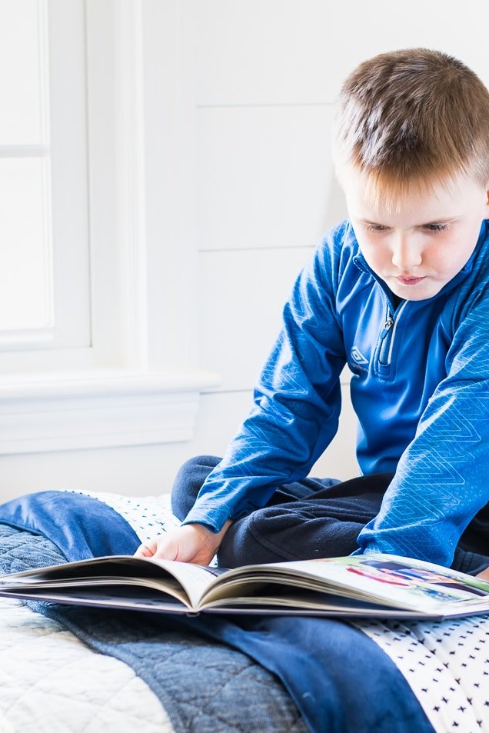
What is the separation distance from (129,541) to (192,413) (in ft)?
1.78

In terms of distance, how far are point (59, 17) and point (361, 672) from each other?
137 centimetres

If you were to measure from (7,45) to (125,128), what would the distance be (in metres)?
0.22

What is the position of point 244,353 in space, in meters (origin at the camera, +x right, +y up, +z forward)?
(0.00, 0.02, 2.22)

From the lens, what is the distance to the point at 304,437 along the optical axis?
1.72m

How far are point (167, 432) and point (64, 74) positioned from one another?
551 mm

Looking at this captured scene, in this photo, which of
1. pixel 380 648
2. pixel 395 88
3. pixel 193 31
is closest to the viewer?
pixel 380 648

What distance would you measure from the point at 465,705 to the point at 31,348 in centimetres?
127

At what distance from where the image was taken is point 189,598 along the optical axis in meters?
1.17

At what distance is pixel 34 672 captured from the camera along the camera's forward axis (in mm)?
1106

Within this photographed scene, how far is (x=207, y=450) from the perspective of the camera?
2.21 meters

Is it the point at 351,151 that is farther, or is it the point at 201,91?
the point at 201,91

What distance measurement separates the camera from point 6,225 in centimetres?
223

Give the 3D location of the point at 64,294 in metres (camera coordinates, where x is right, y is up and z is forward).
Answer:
(-0.27, 0.11, 2.23)

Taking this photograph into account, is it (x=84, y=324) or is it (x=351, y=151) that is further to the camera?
(x=84, y=324)

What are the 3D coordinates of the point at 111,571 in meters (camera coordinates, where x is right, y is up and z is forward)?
(-0.11, -0.17, 1.22)

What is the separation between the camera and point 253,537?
1566 millimetres

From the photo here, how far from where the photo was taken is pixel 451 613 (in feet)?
3.76

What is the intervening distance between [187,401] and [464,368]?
2.43 ft

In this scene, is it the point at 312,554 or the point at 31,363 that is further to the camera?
the point at 31,363

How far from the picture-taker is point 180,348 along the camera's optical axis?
217 cm

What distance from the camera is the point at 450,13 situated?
2.25 m

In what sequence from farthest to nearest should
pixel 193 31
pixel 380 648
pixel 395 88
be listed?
pixel 193 31, pixel 395 88, pixel 380 648
